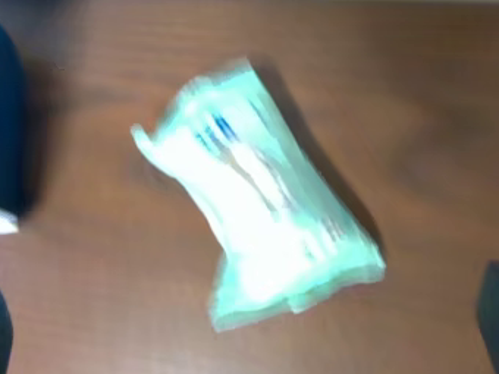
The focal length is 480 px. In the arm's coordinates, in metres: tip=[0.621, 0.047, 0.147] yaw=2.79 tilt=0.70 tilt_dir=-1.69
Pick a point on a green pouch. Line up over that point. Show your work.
Green pouch: pixel (301, 251)
Spot straight below the gripper: (287, 287)
Offset right in the picture: about 0.007 m
Offset up in the picture: about 0.018 m
Picture right, in the arm's axes = (cos(yaw), sin(yaw)) = (cos(2.79), sin(2.79)) = (-0.939, 0.344)
Picture up, in the arm's axes = (-sin(yaw), cos(yaw)) = (-0.344, -0.939)
Move = offset right * picture right + offset up * picture up = 0.007 * (-0.939, 0.344) + 0.018 * (-0.344, -0.939) = (-0.013, -0.014) m
New position = tip + move = (0.621, 0.047) + (-0.013, -0.014) = (0.608, 0.033) m
Length of the move = sqrt((-0.013)^2 + (-0.014)^2) = 0.019 m
Lined up already (within 0.02 m)? 0.019 < 0.02, so yes
